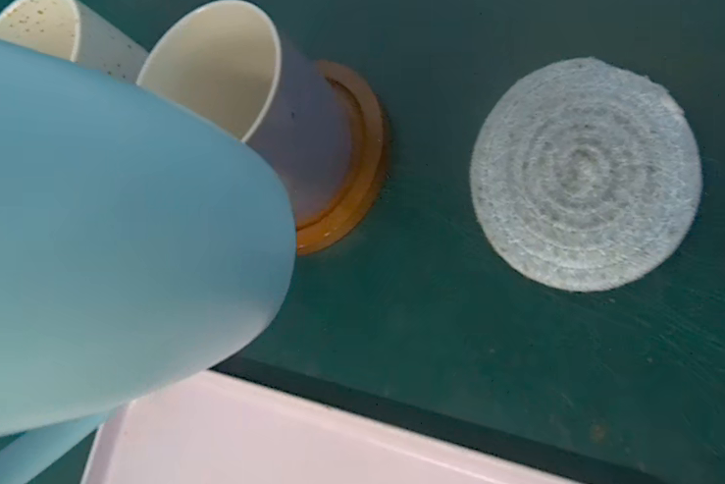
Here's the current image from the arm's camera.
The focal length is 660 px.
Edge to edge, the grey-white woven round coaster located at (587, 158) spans 106 millimetres.
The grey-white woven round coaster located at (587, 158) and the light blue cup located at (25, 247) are 259 millimetres apart.
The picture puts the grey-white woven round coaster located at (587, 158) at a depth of 316 millimetres.
